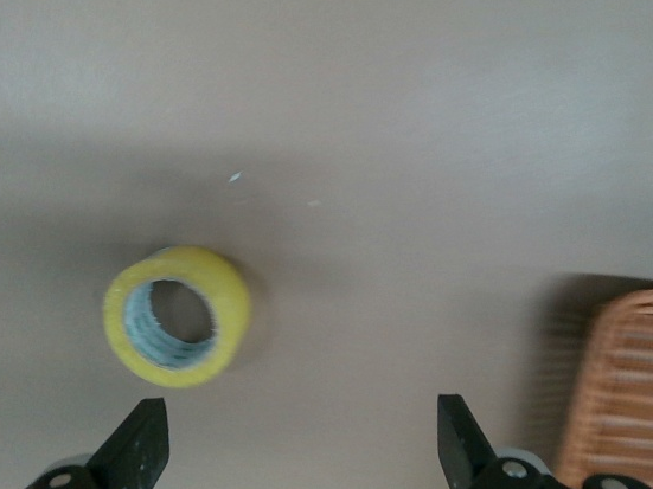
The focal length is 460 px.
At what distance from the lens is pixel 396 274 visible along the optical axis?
39.5 cm

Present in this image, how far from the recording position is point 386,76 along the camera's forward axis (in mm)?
358

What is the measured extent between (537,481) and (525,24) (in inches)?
13.62

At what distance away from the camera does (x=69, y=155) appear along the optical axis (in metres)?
0.388

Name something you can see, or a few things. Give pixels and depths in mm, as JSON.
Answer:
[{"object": "tape", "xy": [177, 316], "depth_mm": 402}, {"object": "basket", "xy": [645, 384], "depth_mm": 391}]

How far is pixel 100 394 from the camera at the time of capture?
0.432 metres

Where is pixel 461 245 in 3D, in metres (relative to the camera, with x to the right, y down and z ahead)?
(0.114, 0.001, 0.385)

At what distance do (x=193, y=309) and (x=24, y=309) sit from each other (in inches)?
6.37

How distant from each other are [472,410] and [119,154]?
1.252 ft

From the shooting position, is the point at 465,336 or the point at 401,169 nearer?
the point at 401,169

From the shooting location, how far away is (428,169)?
1.223 ft

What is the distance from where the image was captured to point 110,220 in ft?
1.312

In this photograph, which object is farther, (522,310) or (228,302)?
(522,310)

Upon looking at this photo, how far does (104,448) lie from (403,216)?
30.0 centimetres

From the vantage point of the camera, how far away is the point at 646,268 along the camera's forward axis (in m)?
0.379

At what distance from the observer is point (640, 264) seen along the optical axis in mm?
378

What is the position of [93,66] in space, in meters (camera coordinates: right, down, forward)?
(-0.189, -0.144, 0.369)

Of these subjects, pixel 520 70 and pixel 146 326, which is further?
pixel 146 326
